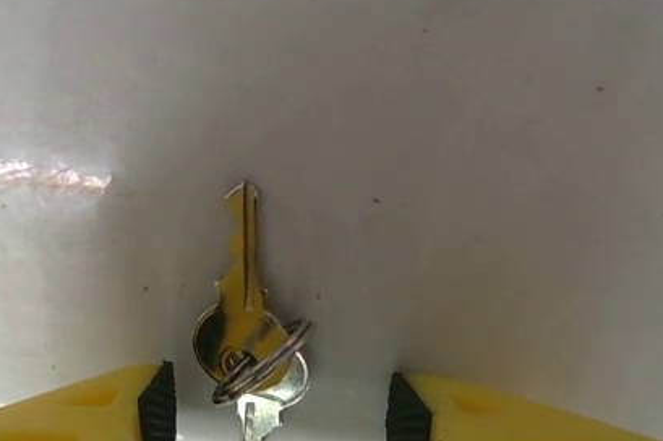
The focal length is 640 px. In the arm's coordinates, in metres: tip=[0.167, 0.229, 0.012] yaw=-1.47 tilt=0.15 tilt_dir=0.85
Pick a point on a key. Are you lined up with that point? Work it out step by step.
Key: pixel (237, 266)
Where the gripper would land: (286, 398)
Error right in the picture ~ -0.007 m
Error up in the picture ~ 0.022 m
Picture right, in the arm's axes = (cos(yaw), sin(yaw)) = (cos(-1.47), sin(-1.47)) = (0.101, -0.995)
Picture up, in the arm's axes = (-sin(yaw), cos(yaw)) = (0.995, 0.101)
Move = error right * picture right + error up * picture up = -0.007 * (0.101, -0.995) + 0.022 * (0.995, 0.101) = (0.021, 0.009) m
Goal = tip + move = (0.167, 0.229) + (0.021, 0.009) = (0.188, 0.238) m
Distance to move = sqrt(0.021**2 + 0.009**2) = 0.023 m
Lined up (within 0.02 m)? 0.023 >= 0.02, so no
